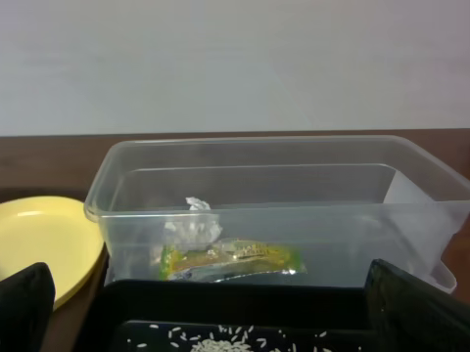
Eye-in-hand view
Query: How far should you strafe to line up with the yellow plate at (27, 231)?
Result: Roughly 0.20 metres left for the yellow plate at (27, 231).
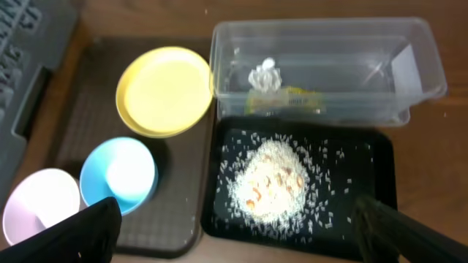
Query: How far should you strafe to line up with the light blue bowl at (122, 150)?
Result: Roughly 0.19 metres left for the light blue bowl at (122, 150).
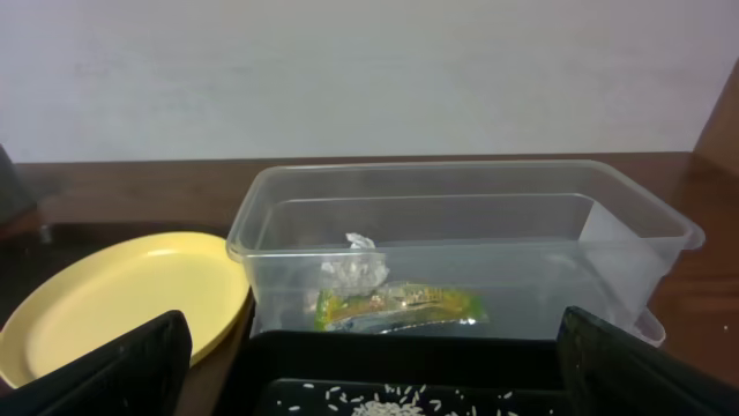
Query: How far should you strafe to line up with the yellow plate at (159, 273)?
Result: Roughly 0.20 metres left for the yellow plate at (159, 273).
